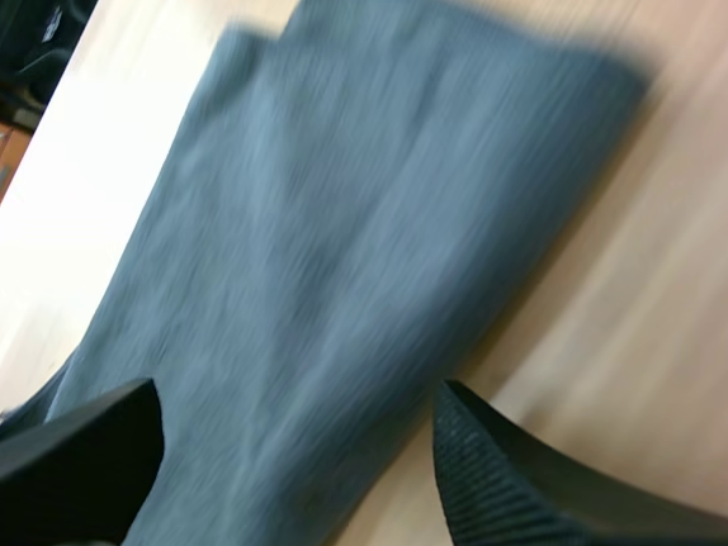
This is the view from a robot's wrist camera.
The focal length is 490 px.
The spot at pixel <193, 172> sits 245mm from the camera.
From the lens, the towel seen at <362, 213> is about 173mm away.
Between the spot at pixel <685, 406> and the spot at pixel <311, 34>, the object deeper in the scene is the spot at pixel <311, 34>.
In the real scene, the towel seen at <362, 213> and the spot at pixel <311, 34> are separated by 101mm, point to point.
